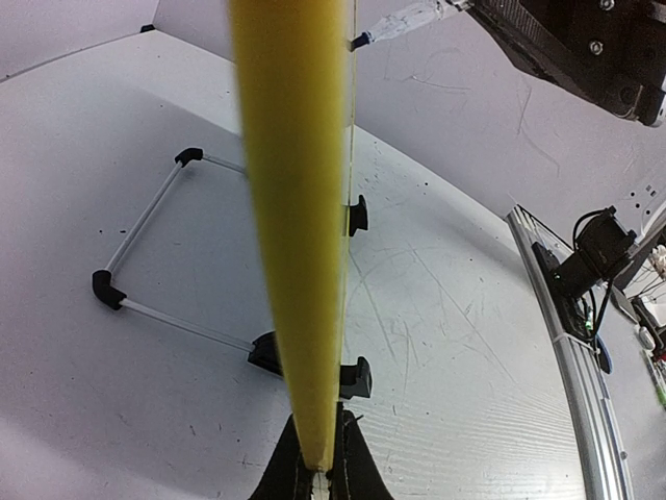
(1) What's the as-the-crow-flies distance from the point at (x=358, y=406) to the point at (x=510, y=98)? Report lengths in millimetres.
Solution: Estimated: 525 millimetres.
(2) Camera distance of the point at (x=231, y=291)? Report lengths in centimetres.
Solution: I'd estimate 22.5 centimetres.
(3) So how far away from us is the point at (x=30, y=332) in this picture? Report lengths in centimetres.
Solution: Looks like 13.8 centimetres.
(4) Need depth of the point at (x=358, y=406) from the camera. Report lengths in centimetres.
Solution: Maybe 20.8 centimetres.
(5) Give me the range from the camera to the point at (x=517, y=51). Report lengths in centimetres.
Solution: Depth: 13.0 centimetres.
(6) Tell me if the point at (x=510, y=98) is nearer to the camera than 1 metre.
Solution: yes
